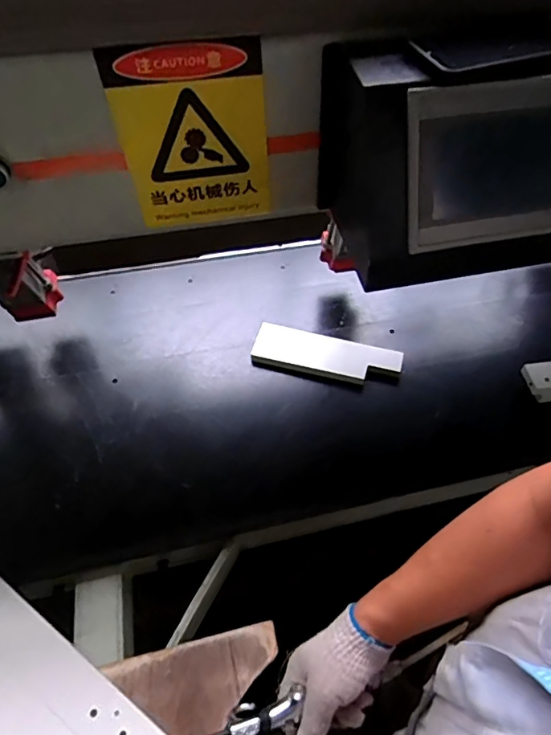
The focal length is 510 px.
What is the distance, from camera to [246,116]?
0.51m

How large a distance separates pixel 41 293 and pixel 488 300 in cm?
72.5

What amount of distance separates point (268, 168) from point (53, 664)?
1.960ft

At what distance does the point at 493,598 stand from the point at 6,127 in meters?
0.63

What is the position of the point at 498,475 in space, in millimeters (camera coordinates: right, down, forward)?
(344, 166, 753)

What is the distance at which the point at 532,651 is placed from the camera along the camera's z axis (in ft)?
1.10

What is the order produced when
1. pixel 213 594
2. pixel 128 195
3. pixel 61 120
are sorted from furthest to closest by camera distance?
pixel 213 594 → pixel 128 195 → pixel 61 120

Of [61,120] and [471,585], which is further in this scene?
[61,120]

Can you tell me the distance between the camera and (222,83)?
48.2cm

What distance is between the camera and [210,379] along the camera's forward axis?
825 millimetres

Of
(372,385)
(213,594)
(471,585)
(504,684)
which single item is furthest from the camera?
(372,385)

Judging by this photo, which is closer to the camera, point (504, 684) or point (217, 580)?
point (504, 684)

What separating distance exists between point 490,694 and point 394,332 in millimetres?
597

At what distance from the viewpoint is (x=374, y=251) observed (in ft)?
1.64

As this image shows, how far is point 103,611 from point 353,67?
67.1 cm

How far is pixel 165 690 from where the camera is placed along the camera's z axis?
0.58 metres

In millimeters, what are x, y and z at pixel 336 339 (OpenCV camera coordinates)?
(104, -46, 829)

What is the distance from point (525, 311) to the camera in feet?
2.75

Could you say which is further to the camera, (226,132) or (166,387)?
(166,387)

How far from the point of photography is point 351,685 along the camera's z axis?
19.00 inches

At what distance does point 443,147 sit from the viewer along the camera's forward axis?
49.2cm

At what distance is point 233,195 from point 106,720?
583 millimetres

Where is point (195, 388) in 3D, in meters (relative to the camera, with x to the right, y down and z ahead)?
(-0.121, 0.033, 0.814)
